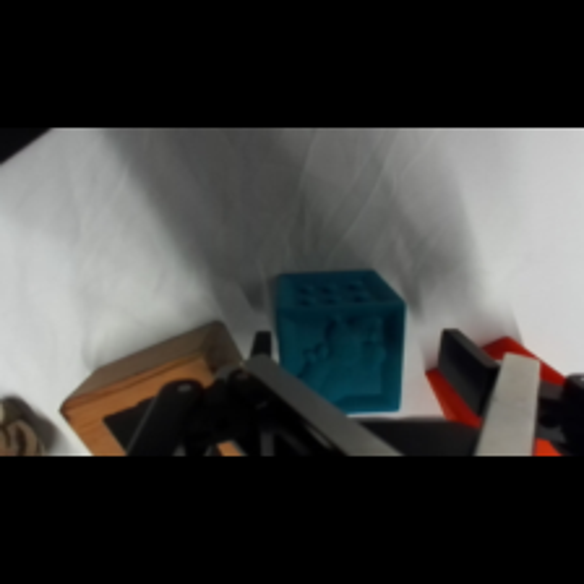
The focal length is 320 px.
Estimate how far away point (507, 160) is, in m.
0.157
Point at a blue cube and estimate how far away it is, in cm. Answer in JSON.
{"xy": [340, 332], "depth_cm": 13.4}
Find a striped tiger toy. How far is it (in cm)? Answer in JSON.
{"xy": [16, 436], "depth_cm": 18.5}
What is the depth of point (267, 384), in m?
0.095
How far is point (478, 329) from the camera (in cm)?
18.6
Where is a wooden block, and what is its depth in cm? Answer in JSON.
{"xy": [196, 355], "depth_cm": 15.2}
